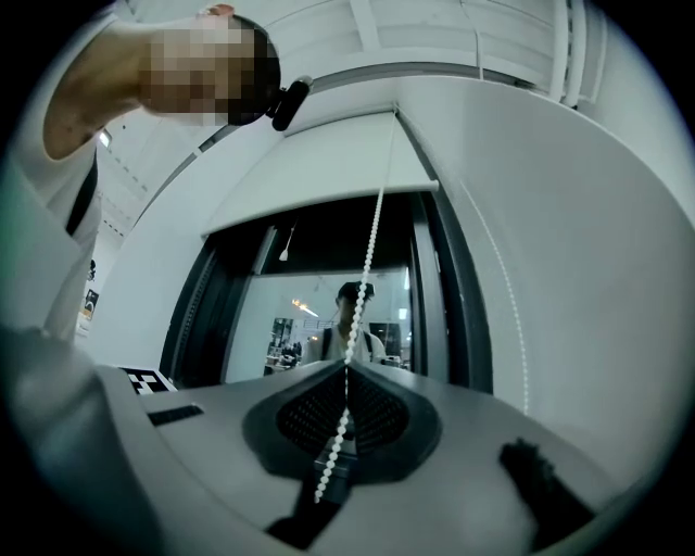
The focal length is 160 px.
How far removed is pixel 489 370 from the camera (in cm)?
15.2

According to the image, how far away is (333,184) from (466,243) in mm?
319

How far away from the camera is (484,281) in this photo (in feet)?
0.620

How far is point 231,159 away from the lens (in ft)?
1.806

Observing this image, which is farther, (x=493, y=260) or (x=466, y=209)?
(x=466, y=209)

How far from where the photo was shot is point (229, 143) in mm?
521

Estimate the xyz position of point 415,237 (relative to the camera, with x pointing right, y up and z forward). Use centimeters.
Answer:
(13.5, 8.4, 31.3)

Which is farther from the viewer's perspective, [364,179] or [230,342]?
[230,342]

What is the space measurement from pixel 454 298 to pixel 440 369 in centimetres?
10.8

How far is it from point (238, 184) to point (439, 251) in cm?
83.2

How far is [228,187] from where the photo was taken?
558mm

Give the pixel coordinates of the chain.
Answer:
(369, 253)

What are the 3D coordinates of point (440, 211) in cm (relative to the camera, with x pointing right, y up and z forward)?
(17.9, 13.2, 28.3)

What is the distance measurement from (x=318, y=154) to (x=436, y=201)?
1.518 feet

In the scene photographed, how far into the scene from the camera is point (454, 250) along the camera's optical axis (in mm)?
239

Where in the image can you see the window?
(325, 315)

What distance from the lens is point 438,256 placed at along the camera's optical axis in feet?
0.944

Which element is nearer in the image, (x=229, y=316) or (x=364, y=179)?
(x=364, y=179)

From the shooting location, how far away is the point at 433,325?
232 mm
